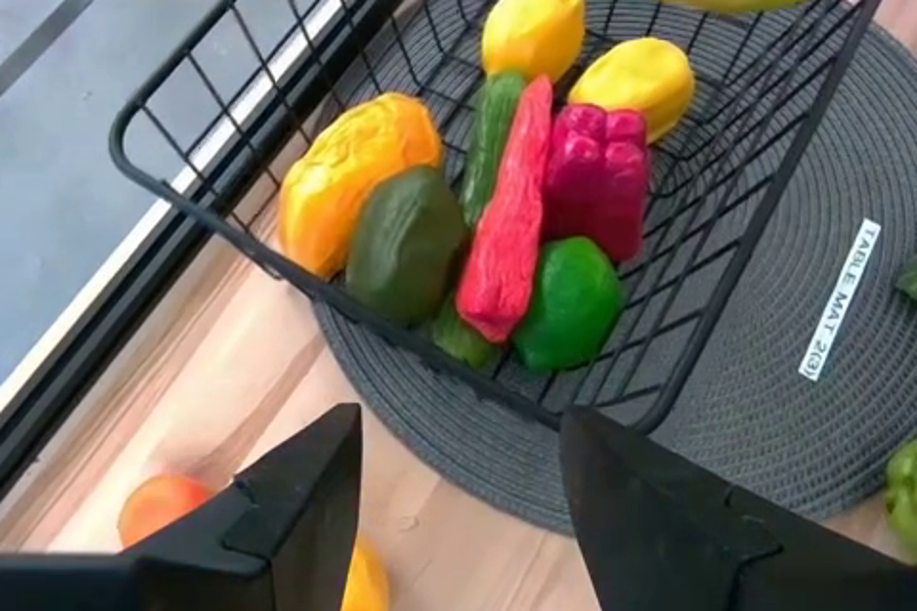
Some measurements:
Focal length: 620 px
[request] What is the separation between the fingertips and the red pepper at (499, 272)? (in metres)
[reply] 0.162 m.
